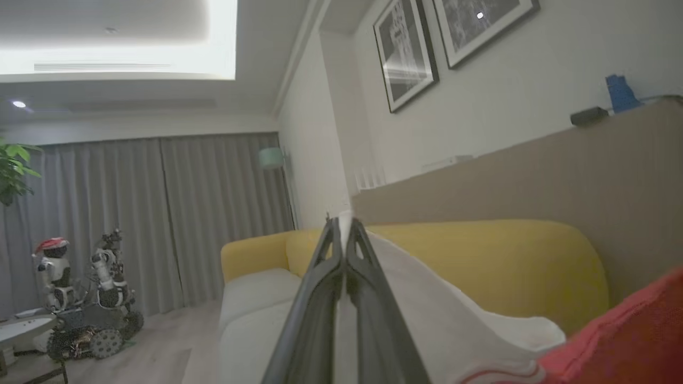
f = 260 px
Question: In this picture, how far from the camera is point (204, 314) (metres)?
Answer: Around 2.514 m

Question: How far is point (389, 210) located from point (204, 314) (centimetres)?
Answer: Around 218.9 cm

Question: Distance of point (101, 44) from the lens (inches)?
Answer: Around 84.5 in

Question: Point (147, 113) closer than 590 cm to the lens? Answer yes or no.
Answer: Yes

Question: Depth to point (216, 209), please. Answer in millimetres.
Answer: Around 3218 mm

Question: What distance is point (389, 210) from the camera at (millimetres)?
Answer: Around 1464 mm

